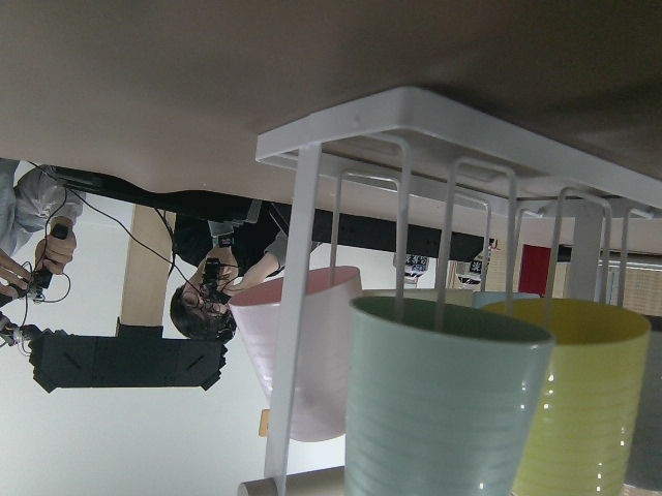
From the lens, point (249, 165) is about 38.1 centimetres away.
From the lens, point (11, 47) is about 17.6 centimetres away.
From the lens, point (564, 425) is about 19.9 centimetres away.
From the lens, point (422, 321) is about 20.6 centimetres away.
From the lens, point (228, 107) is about 22.3 centimetres away.
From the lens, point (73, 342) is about 110.6 centimetres away.
